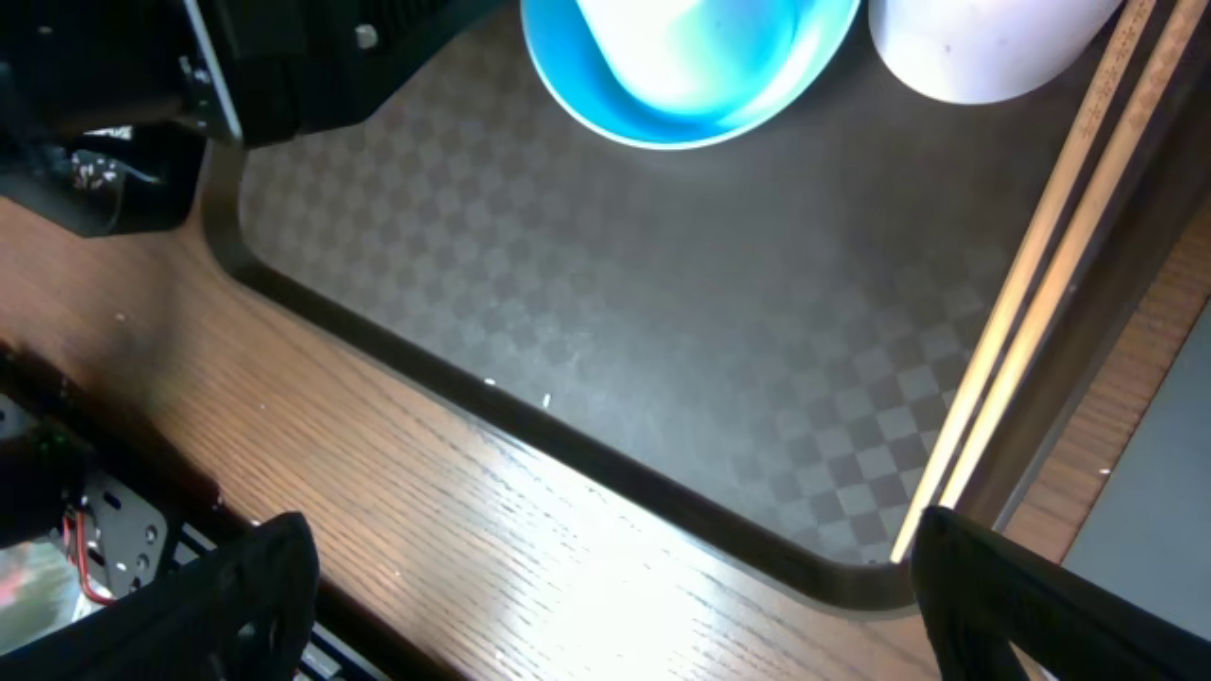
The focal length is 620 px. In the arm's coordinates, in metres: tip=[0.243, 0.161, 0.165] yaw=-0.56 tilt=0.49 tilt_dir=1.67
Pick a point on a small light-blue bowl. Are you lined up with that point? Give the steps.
Small light-blue bowl: at (581, 84)
Going straight down, the gripper lands at: (731, 402)
Error right in the image: about -0.050 m
Error up in the image: about 0.122 m
Image right, in the arm's axes = (cos(yaw), sin(yaw)) = (cos(-0.56), sin(-0.56)) = (0.847, -0.531)
Image up, in the arm's axes = (-sin(yaw), cos(yaw)) = (0.531, 0.847)
Move = error right * image right + error up * image up = -0.050 * (0.847, -0.531) + 0.122 * (0.531, 0.847) = (0.022, 0.130) m
New position = tip + move = (0.243, 0.161) + (0.022, 0.130) = (0.265, 0.291) m
Length of the move = sqrt(0.022^2 + 0.130^2) = 0.132 m
Lined up (within 0.02 m)? 0.132 >= 0.02, so no
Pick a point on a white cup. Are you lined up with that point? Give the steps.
White cup: at (695, 50)
Going straight down, the gripper lands at: (731, 402)
Error right in the image: about -0.005 m
Error up in the image: about 0.121 m
Image right, in the arm's axes = (cos(yaw), sin(yaw)) = (cos(-0.56), sin(-0.56)) = (0.847, -0.531)
Image up, in the arm's axes = (-sin(yaw), cos(yaw)) = (0.531, 0.847)
Move = error right * image right + error up * image up = -0.005 * (0.847, -0.531) + 0.121 * (0.531, 0.847) = (0.060, 0.105) m
New position = tip + move = (0.243, 0.161) + (0.060, 0.105) = (0.303, 0.266) m
Length of the move = sqrt(0.060^2 + 0.105^2) = 0.121 m
Lined up (within 0.02 m)? 0.121 >= 0.02, so no
